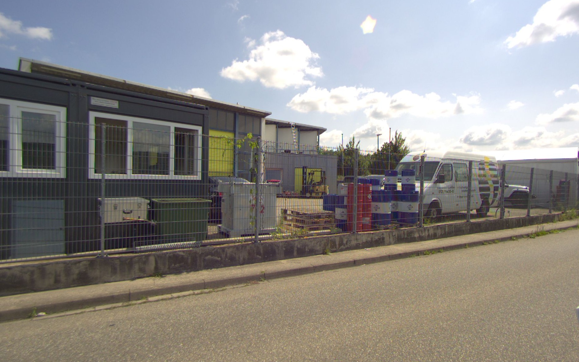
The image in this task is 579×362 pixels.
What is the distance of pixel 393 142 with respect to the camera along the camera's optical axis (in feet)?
115

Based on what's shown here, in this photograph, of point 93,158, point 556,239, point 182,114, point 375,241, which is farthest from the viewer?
point 556,239

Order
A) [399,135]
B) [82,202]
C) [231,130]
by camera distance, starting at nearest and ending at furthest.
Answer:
[82,202], [231,130], [399,135]

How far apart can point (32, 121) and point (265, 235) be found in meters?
3.98

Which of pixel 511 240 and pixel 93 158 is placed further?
pixel 511 240

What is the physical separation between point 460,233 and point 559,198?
10.6 metres

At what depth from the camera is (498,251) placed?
7.03m

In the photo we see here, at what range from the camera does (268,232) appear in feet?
20.8

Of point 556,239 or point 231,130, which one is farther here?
point 231,130

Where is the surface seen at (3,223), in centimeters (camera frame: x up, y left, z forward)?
(-57, 395, 429)

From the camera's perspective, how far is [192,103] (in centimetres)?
638

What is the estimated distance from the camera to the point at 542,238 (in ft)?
29.7

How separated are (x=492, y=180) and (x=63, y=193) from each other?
581 inches

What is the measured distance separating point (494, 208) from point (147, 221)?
37.6 feet

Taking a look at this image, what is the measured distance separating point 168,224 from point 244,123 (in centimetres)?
2108

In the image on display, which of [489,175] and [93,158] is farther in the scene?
[489,175]

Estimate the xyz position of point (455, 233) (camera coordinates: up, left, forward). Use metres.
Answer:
(-1.46, -4.78, 8.92)

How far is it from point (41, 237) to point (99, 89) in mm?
2456

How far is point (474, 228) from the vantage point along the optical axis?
10036mm

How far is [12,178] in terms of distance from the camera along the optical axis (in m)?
4.39

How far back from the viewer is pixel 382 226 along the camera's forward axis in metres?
7.80

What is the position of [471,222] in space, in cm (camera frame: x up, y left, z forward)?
(-127, -589, 1001)

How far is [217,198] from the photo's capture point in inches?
278
